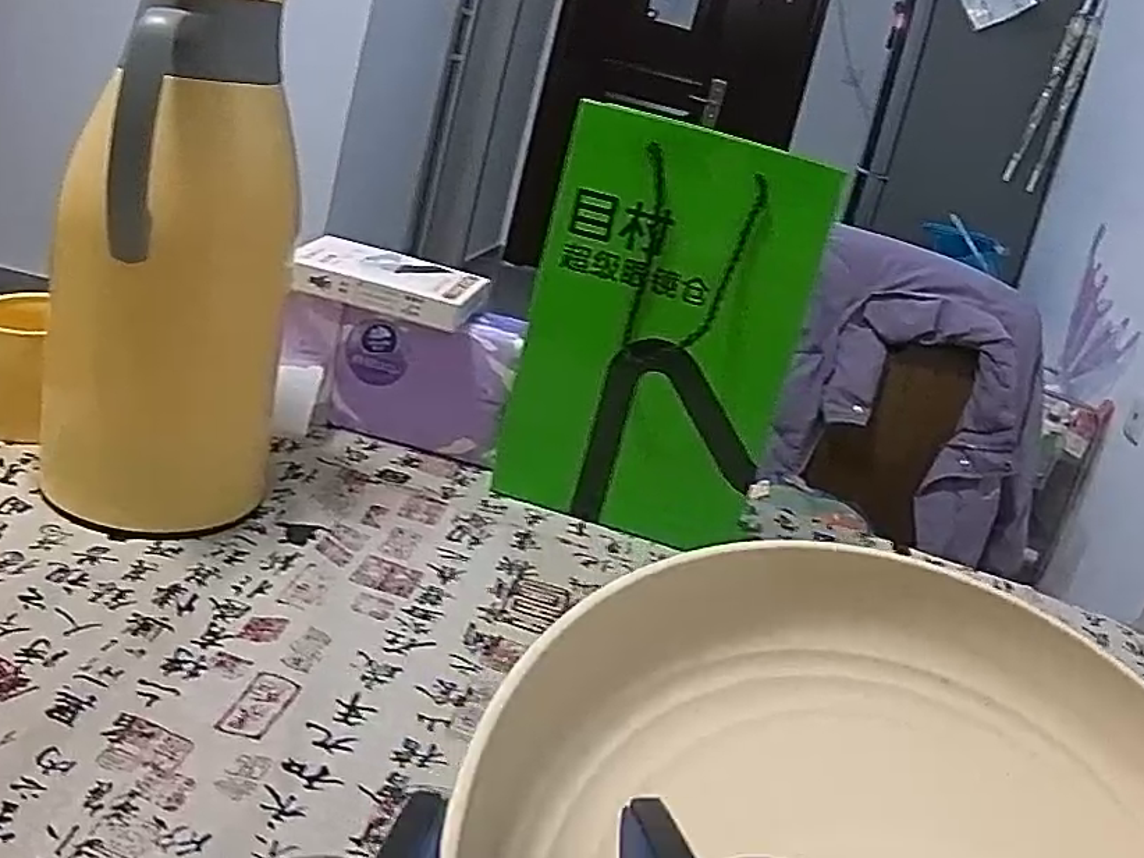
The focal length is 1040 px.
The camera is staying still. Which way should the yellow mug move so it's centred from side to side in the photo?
right
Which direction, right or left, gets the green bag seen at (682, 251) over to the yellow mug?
left
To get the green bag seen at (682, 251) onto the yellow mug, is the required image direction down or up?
down
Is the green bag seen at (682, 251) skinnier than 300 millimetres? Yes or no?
yes
